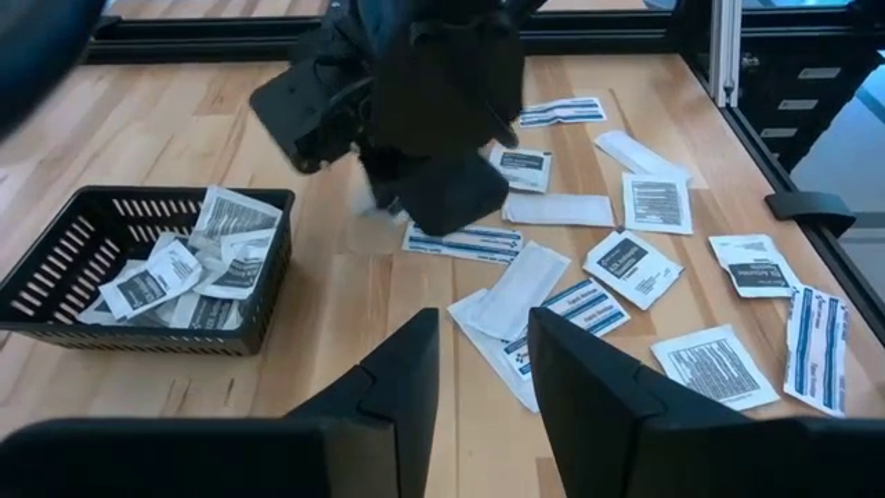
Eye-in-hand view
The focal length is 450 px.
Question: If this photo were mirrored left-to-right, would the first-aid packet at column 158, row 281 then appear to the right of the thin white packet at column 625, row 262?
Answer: Yes

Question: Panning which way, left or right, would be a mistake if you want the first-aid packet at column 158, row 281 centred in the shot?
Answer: Right

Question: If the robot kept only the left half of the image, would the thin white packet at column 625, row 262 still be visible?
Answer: No

